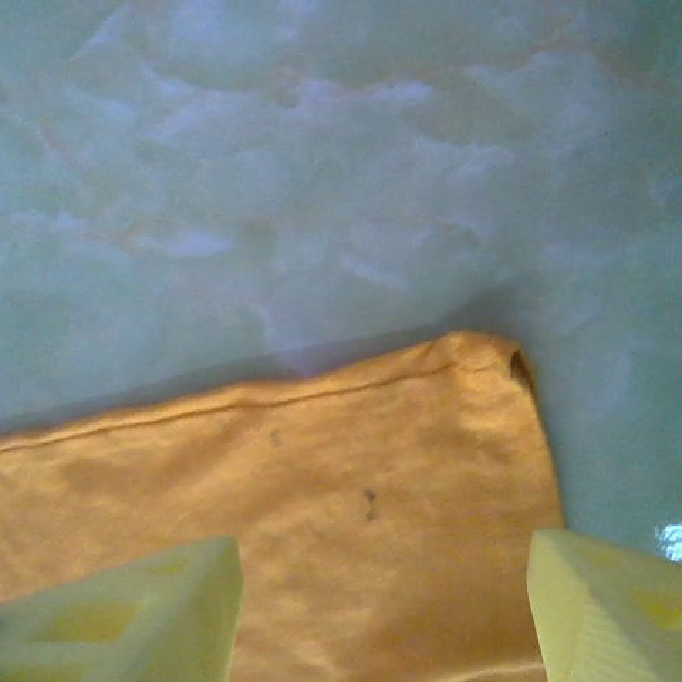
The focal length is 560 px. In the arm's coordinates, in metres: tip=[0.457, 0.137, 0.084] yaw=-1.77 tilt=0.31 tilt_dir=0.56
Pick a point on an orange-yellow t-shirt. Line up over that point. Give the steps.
Orange-yellow t-shirt: pixel (343, 483)
Going straight down, the gripper lands at: (434, 420)
Error right in the image ≈ -0.027 m
Error up in the image ≈ -0.023 m
Image right, in the arm's axes = (cos(yaw), sin(yaw)) = (cos(-1.77), sin(-1.77)) = (-0.198, -0.980)
Image up, in the arm's axes = (-sin(yaw), cos(yaw)) = (0.980, -0.198)
Move = error right × image right + error up × image up = -0.027 × (-0.198, -0.980) + (-0.023) × (0.980, -0.198) = (-0.017, 0.031) m
New position = tip + move = (0.457, 0.137) + (-0.017, 0.031) = (0.440, 0.168) m
Distance to move = √((-0.017)² + 0.031²) = 0.035 m
Lined up already (within 0.02 m)? 0.035 ≥ 0.02, so no
